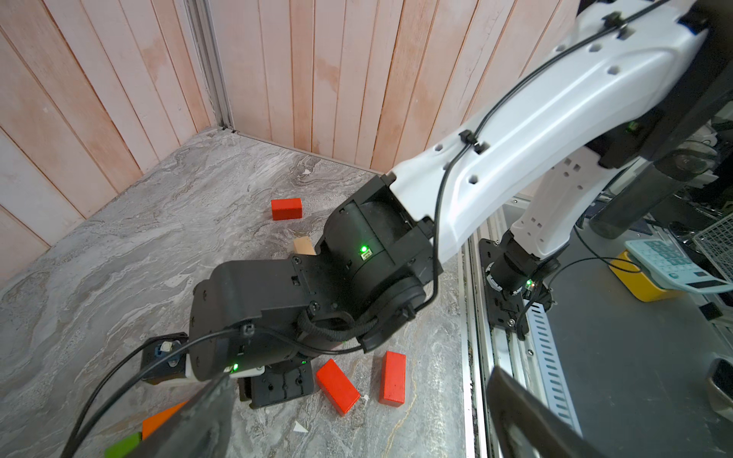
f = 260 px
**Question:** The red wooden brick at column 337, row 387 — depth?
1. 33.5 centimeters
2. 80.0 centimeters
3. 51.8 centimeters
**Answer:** 1

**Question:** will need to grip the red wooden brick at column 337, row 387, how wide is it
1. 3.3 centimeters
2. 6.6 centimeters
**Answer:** 1

